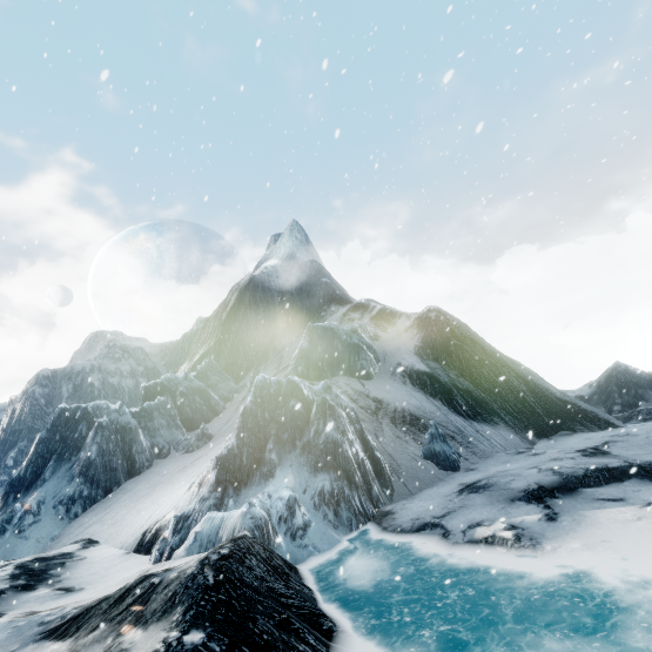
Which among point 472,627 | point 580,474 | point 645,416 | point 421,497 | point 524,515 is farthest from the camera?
point 645,416

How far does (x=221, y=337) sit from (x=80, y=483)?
21102 millimetres

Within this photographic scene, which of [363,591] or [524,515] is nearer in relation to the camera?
[363,591]

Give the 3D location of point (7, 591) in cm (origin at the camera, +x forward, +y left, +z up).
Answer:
(1014, 838, -702)

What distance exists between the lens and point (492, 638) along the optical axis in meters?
5.18

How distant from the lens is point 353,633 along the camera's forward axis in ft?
18.7

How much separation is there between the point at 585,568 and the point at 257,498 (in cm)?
852

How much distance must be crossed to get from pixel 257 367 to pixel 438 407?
2002 centimetres

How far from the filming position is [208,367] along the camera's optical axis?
1360 inches

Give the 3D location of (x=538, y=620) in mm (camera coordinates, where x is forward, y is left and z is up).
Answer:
(5311, -3099, -4306)

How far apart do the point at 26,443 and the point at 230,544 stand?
214 feet

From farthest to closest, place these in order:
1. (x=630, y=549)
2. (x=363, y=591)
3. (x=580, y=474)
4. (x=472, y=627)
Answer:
(x=580, y=474) > (x=363, y=591) > (x=630, y=549) > (x=472, y=627)

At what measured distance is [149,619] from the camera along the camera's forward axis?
5558mm

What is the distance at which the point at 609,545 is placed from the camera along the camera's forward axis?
262 inches

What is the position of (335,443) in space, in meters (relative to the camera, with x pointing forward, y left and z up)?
(13.96, -0.36, -4.41)

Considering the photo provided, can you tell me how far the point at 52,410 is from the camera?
195 feet

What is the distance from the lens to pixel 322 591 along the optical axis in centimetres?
775

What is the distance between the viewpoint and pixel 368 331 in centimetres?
2964

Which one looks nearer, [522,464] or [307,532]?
[307,532]

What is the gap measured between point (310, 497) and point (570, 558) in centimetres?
751

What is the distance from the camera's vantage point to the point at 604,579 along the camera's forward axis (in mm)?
5811

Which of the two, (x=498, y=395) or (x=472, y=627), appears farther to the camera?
(x=498, y=395)

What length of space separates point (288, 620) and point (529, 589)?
3993 millimetres
